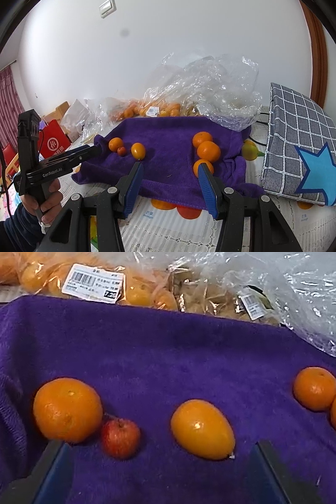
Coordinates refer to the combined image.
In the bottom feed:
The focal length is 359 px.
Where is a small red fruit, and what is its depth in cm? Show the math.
Location: (119, 438)
Edge pixels: (114, 458), (124, 419)
Size in pixels = √((124 − 114)² + (458 − 419)²) = 40 px
Physical size ≈ 2.3 cm
Distance from the camera = focal length × physical size ÷ size in pixels = 359 × 2.3 ÷ 40 = 20.6 cm
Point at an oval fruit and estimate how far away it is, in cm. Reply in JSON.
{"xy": [202, 430], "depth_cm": 20.8}
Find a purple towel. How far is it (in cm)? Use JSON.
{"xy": [154, 499], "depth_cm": 18.5}
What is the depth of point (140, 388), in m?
0.265
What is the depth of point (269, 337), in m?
0.341
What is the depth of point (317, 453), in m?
0.247
